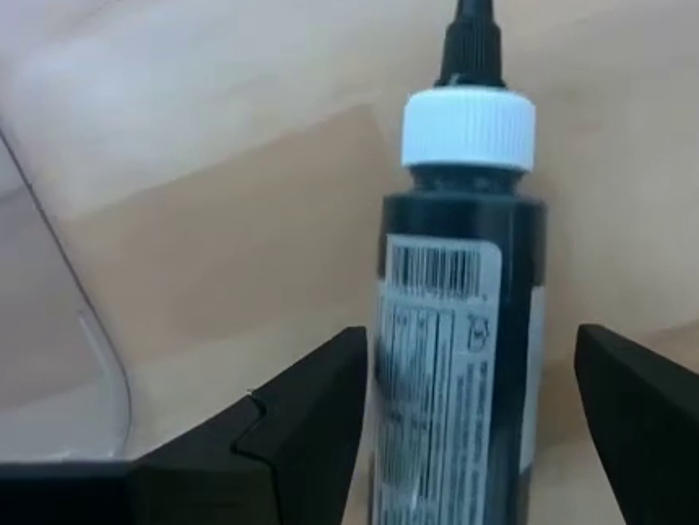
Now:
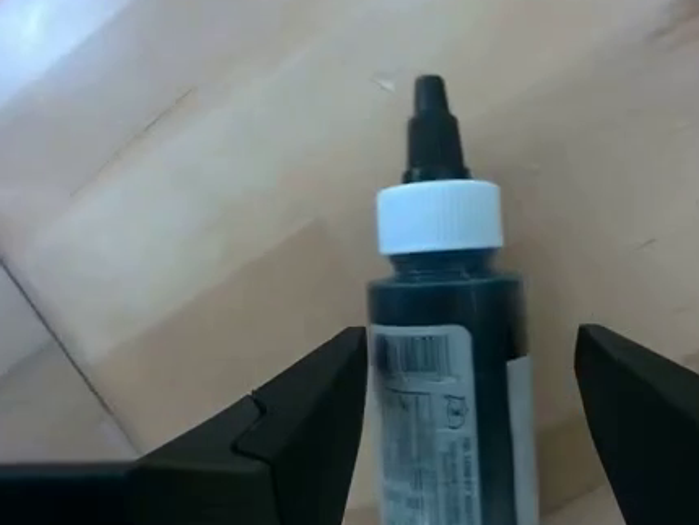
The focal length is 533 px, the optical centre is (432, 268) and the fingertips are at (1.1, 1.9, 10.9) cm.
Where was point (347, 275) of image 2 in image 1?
[378, 172]
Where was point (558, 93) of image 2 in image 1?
[636, 20]
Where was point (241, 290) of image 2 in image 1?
[258, 168]
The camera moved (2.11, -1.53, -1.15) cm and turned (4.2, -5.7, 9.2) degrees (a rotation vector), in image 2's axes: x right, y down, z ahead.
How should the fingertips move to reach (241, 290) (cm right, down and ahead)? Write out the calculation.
In image 1: (258, 168)
Lens distortion: small
Corrected for the turn = (258, 168) rotated by (-4.2, 5.7, -9.2) degrees = (306, 234)
Parallax in x = 306 − 241 = 65 px
Pixels from centre = 306 − 432 = -126 px
Depth = (focal length × move right − pixels from centre × move ahead) ÷ parallax = (533 × 2.11 − (-126) × (-1.15)) ÷ 65 = (1124.63 − 144.9) ÷ 65 = 979.73 ÷ 65 = 15.1 cm
Right of the camera = (x − centre x) × depth ÷ focal length = (241 − 432) × 15.1 ÷ 533 = -5.4 cm
Down from the camera = (y − centre y) × depth ÷ focal length = (290 − 268) × 15.1 ÷ 533 = 0.6 cm
Offset = (right, down, depth) − fingertips = (-5.4, 0.6, 15.1) − (1.1, 1.9, 10.9) = (-6.5, -1.3, 4.2) cm
Is that point where the fingertips would close? no
